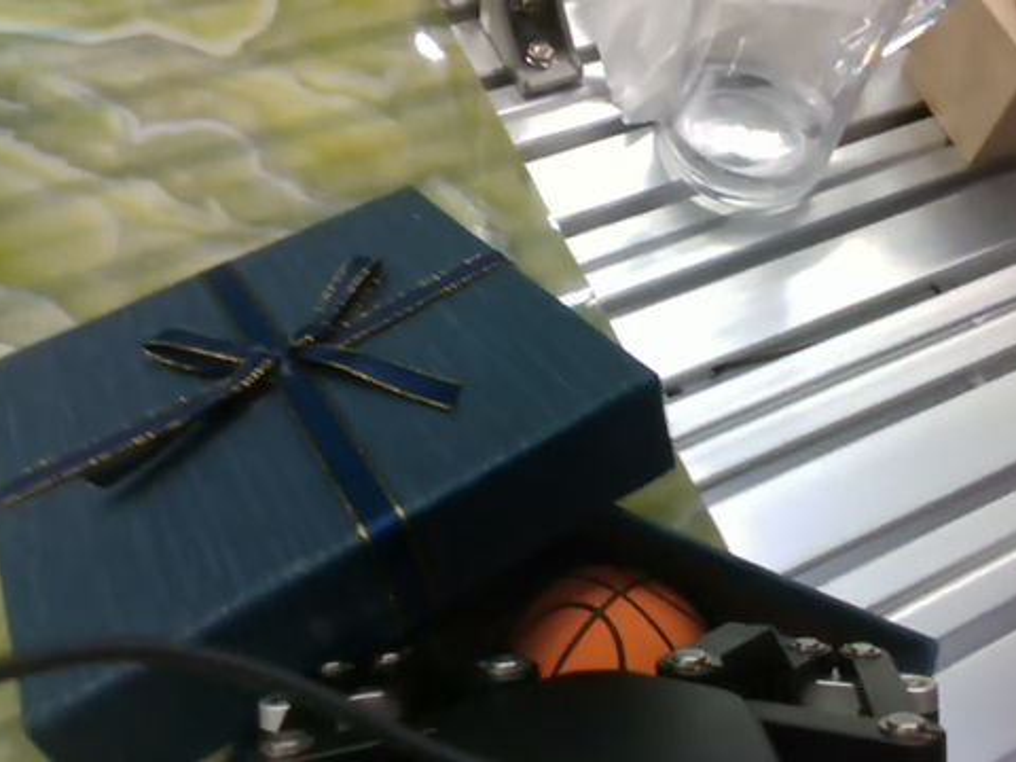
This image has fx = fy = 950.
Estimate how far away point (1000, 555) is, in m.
0.332
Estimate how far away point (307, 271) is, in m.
0.293
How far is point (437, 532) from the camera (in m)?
0.217
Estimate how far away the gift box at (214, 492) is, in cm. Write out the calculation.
True size ≈ 14.8 cm
Endpoints: (3, 581), (596, 331)
Size in pixels = √((596 - 3)² + (581 - 331)²) = 644 px
Distance from the camera = focal length × true size / size in pixels = 950 × 14.8 / 644 = 21.8 cm
